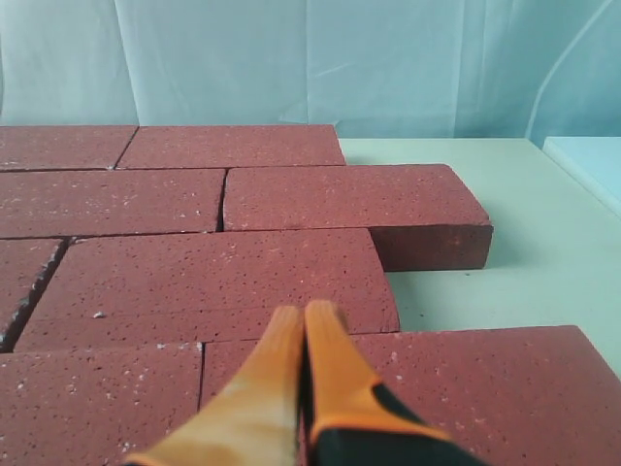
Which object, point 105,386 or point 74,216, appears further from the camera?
point 74,216

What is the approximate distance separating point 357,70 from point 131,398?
1.713 ft

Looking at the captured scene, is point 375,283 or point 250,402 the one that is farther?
point 375,283

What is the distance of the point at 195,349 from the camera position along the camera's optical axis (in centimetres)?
28.7

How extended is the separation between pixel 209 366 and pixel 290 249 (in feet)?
0.41

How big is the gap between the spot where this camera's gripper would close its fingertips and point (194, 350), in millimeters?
185

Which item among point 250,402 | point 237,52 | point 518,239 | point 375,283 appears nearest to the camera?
point 250,402

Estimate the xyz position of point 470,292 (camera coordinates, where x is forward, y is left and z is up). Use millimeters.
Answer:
(416, -140, -70)

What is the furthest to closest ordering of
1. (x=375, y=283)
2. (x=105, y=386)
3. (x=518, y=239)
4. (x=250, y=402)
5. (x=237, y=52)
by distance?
(x=237, y=52), (x=518, y=239), (x=375, y=283), (x=105, y=386), (x=250, y=402)

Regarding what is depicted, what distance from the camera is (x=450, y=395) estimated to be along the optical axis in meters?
0.26

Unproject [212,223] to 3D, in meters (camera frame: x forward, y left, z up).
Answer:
(0.405, 0.082, -0.010)

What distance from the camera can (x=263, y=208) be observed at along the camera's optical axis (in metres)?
0.43

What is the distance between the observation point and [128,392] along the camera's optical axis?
261mm

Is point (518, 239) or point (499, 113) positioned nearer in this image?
point (518, 239)

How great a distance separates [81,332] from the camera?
11.83 inches

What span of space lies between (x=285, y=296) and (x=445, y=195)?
0.20 metres

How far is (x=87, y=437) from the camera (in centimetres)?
24.0

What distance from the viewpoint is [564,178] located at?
0.60 meters

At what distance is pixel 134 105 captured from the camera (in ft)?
2.22

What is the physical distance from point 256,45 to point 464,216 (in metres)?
0.37

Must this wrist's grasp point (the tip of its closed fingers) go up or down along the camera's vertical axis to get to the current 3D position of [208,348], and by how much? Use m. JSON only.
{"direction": "down", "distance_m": 0.050}

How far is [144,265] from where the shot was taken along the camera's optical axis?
1.171ft

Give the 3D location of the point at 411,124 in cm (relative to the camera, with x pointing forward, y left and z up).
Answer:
(70.2, -15.1, 12.8)

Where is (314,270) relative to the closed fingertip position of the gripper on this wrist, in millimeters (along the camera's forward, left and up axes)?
(235, -5, -12)

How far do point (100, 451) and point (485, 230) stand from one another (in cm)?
33.1

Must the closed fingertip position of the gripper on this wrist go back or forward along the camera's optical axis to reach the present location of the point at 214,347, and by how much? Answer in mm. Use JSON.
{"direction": "forward", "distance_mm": 169}

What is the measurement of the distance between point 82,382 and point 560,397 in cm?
26.1
